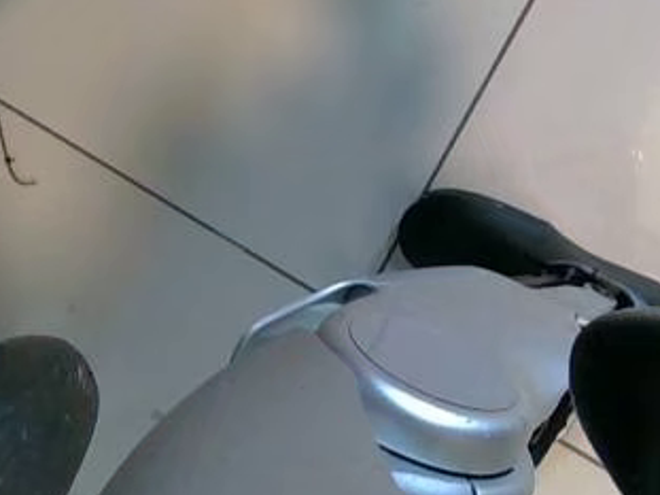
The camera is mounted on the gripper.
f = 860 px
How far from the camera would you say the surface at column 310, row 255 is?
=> 24.9 inches
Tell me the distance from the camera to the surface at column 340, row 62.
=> 23.7 inches
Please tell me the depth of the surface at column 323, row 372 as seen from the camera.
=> 8.4 inches
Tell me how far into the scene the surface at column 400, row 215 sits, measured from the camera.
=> 24.1 inches
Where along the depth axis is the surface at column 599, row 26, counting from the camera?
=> 22.7 inches
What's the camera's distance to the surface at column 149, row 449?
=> 6.8 inches
